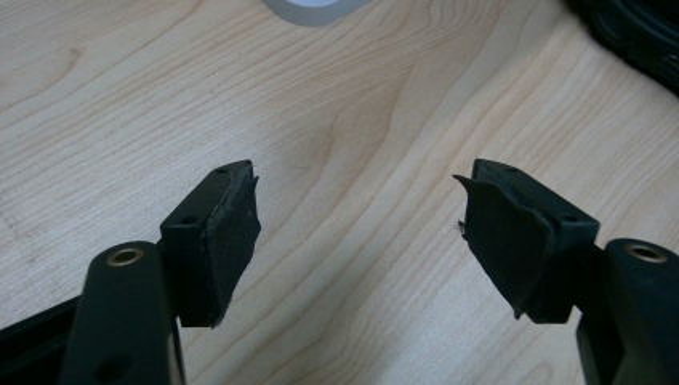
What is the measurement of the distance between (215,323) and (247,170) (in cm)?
4.2

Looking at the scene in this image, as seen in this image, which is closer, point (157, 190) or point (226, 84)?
point (157, 190)

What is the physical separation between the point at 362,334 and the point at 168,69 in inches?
5.55

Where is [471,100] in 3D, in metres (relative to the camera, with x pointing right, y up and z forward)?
(0.068, 0.048, 0.178)

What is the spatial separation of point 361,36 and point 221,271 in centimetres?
15.0

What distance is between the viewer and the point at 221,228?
7.8 cm

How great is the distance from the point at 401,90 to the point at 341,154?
4.9cm

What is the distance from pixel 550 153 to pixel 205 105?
16.7 centimetres

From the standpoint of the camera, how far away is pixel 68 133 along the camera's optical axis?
0.454 ft

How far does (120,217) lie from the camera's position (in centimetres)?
13.0

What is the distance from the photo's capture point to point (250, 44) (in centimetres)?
17.0

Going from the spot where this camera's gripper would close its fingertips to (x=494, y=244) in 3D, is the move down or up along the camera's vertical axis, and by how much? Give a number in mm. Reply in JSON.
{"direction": "down", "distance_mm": 18}

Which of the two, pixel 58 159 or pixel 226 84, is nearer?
pixel 58 159

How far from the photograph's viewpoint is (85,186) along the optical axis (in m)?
0.132

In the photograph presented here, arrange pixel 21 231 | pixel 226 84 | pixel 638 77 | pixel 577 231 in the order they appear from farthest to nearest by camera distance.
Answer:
1. pixel 638 77
2. pixel 226 84
3. pixel 21 231
4. pixel 577 231

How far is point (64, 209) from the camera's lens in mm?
128

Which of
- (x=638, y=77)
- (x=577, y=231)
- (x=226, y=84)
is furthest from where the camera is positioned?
(x=638, y=77)

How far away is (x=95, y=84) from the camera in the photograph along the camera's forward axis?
148mm

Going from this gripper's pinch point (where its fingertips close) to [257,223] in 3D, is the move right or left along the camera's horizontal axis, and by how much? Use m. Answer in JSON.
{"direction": "left", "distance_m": 0.031}

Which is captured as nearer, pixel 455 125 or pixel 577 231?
pixel 577 231

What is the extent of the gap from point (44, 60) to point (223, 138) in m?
0.085

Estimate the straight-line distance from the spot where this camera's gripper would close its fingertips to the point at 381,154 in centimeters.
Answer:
5.4

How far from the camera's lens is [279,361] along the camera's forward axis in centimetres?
12.0

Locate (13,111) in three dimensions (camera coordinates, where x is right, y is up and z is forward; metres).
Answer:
(-0.131, 0.032, 0.138)

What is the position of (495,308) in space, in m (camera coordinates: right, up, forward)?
(0.063, -0.047, 0.139)

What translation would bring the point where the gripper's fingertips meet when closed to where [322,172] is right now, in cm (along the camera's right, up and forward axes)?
(-1.2, 0.4, 4.2)

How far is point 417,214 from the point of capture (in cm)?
14.9
